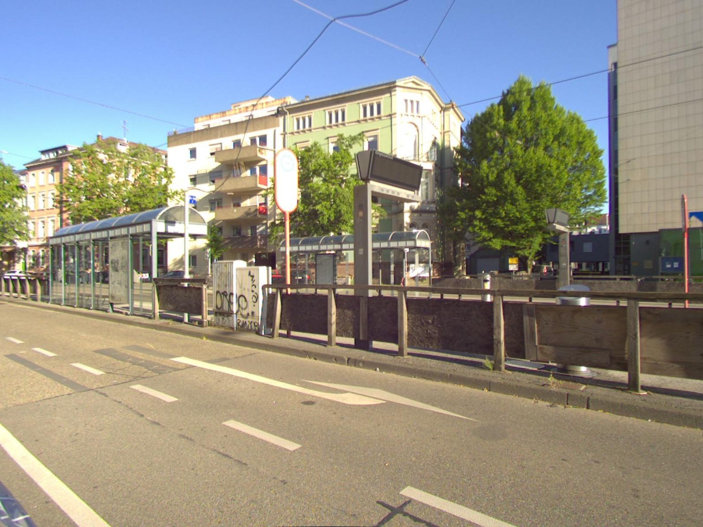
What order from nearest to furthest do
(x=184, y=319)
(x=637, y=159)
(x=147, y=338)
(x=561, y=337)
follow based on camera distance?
(x=561, y=337), (x=147, y=338), (x=184, y=319), (x=637, y=159)

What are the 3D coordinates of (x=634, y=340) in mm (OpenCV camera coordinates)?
(2970, 788, 4746)

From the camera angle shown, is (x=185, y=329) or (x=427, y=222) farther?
(x=427, y=222)

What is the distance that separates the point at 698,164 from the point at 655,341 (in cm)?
3514

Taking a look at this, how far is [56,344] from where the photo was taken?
8.26m

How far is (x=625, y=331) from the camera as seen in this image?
4793 millimetres

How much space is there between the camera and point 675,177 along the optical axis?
1282 inches

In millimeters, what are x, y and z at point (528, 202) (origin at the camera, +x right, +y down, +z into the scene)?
(12086, -4066, 30570)

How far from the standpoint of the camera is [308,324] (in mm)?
7800

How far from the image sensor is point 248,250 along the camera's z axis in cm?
4202

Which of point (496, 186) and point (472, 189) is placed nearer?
point (496, 186)

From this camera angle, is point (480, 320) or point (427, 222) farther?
point (427, 222)

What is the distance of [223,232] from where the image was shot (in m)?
43.4

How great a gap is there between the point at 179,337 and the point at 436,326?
18.7 ft

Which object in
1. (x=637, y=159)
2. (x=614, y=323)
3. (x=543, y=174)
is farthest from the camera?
(x=637, y=159)

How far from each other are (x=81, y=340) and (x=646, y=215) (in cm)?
3735

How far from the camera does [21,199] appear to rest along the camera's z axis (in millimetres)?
54654

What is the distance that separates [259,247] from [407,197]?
33.3 metres

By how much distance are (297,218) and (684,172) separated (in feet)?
91.7

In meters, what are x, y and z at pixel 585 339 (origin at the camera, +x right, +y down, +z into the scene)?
(2.62, 0.83, 5.04)

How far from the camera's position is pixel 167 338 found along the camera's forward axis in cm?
911

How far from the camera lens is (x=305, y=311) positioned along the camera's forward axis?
785 centimetres

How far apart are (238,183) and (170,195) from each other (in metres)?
8.34
